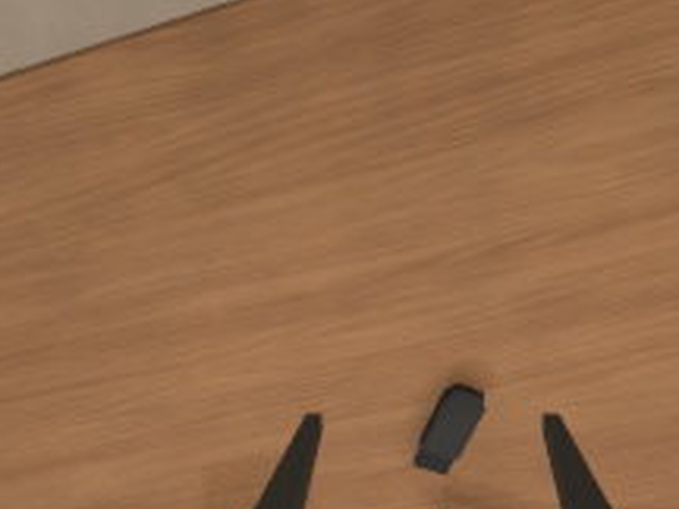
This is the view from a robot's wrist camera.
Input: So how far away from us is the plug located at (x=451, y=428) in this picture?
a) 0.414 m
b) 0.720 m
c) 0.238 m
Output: c)
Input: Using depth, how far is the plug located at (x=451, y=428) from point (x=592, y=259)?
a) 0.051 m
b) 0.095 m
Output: b)
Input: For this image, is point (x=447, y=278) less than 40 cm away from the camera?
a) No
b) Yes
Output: b)
